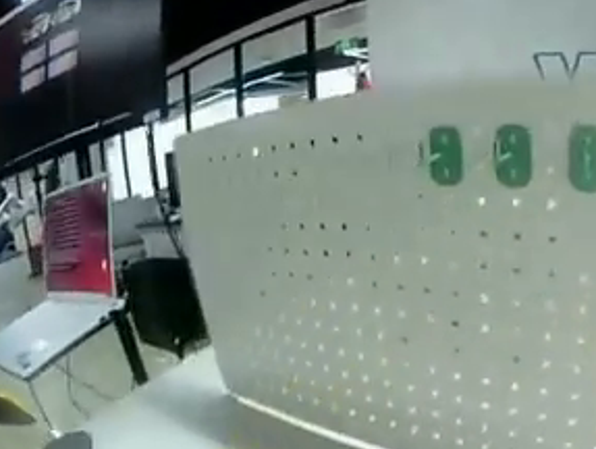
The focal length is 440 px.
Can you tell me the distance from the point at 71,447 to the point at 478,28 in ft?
9.413

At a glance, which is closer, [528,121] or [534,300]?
[528,121]

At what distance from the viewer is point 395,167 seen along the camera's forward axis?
340mm

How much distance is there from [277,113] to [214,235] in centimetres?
18.2

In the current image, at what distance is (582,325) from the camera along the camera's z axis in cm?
25.7

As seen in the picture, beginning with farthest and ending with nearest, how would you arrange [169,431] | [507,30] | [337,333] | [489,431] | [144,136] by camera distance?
[144,136], [507,30], [169,431], [337,333], [489,431]

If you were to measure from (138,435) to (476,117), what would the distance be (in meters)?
0.584

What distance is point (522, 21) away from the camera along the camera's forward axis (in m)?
2.320

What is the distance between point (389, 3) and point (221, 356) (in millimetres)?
2852

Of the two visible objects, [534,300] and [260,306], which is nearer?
[534,300]

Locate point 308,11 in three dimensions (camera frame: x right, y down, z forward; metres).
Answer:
(-0.045, -2.140, 4.098)

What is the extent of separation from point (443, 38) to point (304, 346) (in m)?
2.684

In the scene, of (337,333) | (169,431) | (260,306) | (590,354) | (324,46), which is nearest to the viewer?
(590,354)

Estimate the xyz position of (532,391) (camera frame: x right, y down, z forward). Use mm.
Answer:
(183, 132, 294)

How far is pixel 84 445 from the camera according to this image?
1.749ft

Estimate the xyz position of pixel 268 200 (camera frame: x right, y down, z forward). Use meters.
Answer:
(-0.030, -0.024, 0.449)

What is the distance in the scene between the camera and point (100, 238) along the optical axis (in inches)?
31.96

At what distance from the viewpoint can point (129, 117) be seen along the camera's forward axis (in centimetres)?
70.2

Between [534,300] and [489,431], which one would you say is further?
[489,431]

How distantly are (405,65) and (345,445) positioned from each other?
9.041 feet

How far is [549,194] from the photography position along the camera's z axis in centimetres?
26.0

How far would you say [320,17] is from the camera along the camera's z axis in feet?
13.297

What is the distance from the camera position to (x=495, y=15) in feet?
7.931
